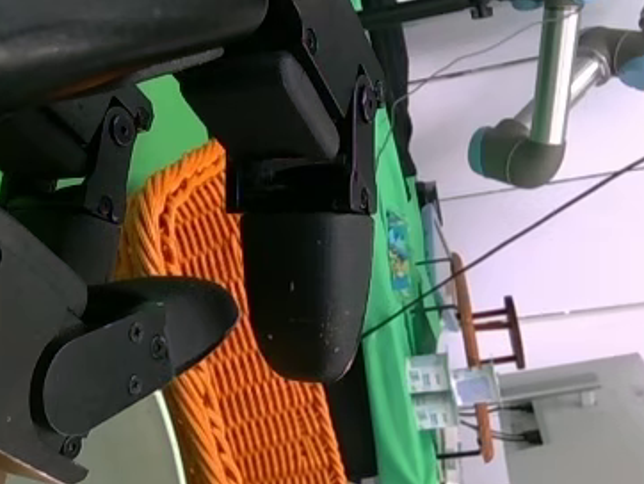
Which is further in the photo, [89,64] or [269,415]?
[269,415]

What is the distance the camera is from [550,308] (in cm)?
204.5

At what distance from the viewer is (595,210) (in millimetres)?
1966

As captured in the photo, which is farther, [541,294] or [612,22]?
[541,294]

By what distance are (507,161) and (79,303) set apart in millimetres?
1479

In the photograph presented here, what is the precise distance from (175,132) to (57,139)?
39.3cm

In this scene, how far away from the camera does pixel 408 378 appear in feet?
3.210

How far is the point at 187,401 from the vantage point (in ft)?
0.857

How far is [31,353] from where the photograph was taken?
8.7cm

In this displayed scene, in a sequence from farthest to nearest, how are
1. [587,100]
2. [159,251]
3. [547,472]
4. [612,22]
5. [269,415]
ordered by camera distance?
[587,100]
[612,22]
[547,472]
[269,415]
[159,251]

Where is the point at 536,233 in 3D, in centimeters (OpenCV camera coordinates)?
(60.4, -2.4, 200.3)

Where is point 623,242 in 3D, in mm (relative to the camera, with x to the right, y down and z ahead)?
(834, 1, 1970)

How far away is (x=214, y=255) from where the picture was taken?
17.04 inches

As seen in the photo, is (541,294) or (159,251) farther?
(541,294)

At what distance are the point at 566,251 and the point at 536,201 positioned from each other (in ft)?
0.535

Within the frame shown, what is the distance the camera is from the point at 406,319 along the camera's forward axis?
1.033 metres

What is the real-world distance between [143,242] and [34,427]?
7.19 inches

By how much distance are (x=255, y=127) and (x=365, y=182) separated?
1.27 inches

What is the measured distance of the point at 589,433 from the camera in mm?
1372

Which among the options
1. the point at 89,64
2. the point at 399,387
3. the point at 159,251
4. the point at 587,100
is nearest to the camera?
the point at 89,64

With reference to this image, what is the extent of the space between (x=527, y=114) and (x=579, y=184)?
21.23 inches

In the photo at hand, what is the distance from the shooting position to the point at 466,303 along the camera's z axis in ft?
3.668

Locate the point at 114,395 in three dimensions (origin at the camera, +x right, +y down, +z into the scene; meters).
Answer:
(-0.030, 0.022, 0.099)
